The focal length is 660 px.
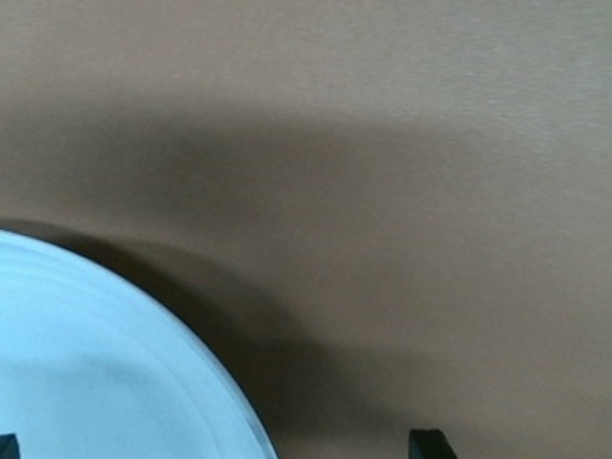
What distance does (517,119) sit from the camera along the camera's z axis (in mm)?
188

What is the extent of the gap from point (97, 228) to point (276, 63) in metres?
0.078

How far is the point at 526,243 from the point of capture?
0.193m

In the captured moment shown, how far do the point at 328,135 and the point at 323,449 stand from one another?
0.099m

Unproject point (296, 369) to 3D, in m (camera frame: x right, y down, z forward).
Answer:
(-0.003, 0.044, 0.209)

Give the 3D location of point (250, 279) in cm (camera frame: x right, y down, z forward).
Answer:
(-1.7, 1.5, 20.6)

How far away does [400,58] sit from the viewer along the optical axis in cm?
18.9

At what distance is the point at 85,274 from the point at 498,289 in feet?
0.401

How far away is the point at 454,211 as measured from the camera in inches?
7.65

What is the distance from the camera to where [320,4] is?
18.9 cm

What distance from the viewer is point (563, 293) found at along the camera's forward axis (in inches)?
7.64

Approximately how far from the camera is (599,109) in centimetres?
18.4

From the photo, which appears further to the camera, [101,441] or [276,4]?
[101,441]

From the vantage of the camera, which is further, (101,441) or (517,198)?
(101,441)

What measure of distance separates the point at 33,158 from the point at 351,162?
10.3cm

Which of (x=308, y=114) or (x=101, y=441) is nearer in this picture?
(x=308, y=114)

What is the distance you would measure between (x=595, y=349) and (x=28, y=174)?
0.182 meters

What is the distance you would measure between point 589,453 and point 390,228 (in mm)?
88

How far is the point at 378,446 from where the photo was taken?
20.9 centimetres

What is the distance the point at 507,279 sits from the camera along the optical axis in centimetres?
19.5

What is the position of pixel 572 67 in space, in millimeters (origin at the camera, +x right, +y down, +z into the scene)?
(73, -45, 183)
